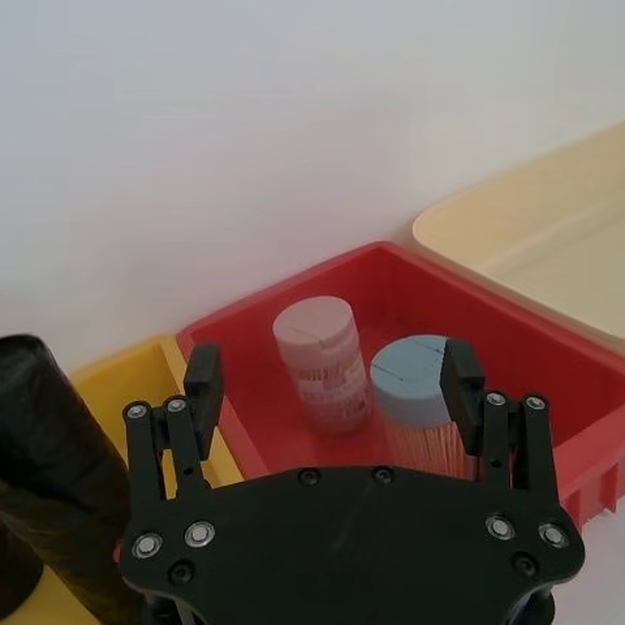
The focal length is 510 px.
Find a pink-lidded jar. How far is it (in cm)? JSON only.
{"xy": [317, 353], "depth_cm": 29.8}
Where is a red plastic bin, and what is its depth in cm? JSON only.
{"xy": [612, 392], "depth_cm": 24.7}
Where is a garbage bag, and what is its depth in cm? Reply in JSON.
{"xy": [26, 449], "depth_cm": 17.5}
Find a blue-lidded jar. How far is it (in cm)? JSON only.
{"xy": [413, 378], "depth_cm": 24.7}
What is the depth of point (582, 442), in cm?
21.9
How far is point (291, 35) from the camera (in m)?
0.341
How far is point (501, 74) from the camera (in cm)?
41.9
